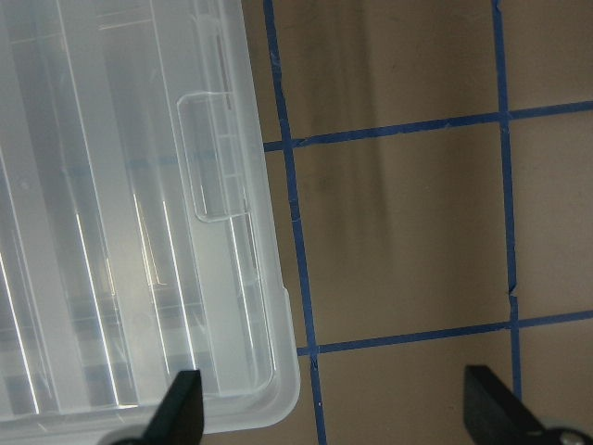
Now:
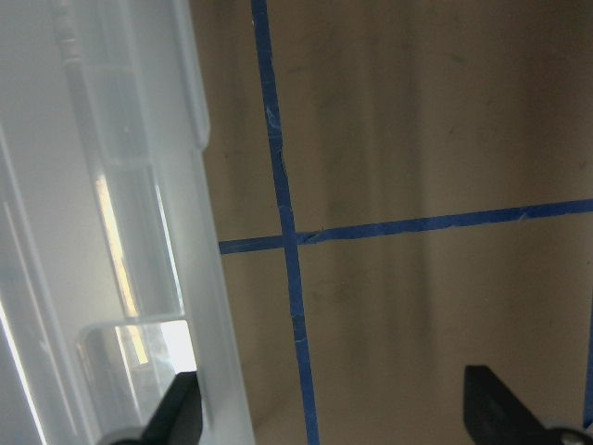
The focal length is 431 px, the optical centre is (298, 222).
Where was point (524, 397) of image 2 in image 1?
[462, 266]
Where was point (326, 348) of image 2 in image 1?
[314, 226]
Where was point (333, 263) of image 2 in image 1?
[317, 161]
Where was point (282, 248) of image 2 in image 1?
[282, 150]
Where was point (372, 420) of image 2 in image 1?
[350, 285]
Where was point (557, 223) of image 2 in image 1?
[471, 130]
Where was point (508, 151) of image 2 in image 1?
[433, 79]
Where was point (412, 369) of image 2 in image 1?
[377, 243]
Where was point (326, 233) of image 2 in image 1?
[312, 139]
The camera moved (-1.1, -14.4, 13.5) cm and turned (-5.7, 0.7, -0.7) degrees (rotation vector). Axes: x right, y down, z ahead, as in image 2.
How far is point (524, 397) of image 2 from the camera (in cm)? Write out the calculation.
Same point in image 1: (462, 266)
Lens distortion: small
With the camera's turn undone = (462, 266) rotated by (5.7, -0.7, 0.7) degrees = (455, 225)
Parallax in y = 225 - 397 = -172 px
Pixels from centre = 225 - 222 = 3 px
Depth = (focal length · move down - pixels from centre · move ahead) / parallax = (431 · (-14.4) - 3 · 13.5) / (-172) = (-6206.4 - 40.5) / (-172) = -6246.9 / (-172) = 36.3 cm
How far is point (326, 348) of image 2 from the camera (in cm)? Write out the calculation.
Same point in image 1: (314, 226)
Lens distortion: small
With the camera's turn undone = (314, 226) rotated by (5.7, -0.7, 0.7) degrees = (309, 183)
Parallax in y = 183 - 348 = -165 px
Pixels from centre = 183 - 222 = -39 px
Depth = (focal length · move down - pixels from centre · move ahead) / parallax = (431 · (-14.4) - (-39) · 13.5) / (-165) = (-6206.4 - (-526.5)) / (-165) = -5679.9 / (-165) = 34.4 cm
